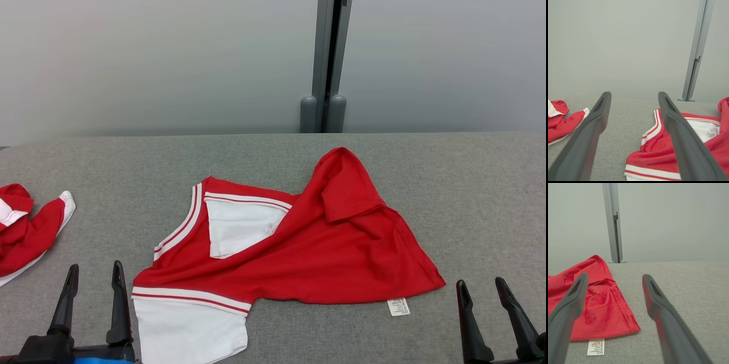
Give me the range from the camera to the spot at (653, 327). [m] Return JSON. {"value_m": 0.234}
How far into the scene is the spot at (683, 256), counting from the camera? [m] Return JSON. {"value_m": 0.754}
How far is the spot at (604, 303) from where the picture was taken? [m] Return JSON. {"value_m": 0.248}
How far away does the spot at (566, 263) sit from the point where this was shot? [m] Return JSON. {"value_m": 0.765}
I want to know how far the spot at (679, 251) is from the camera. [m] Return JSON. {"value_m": 0.741}
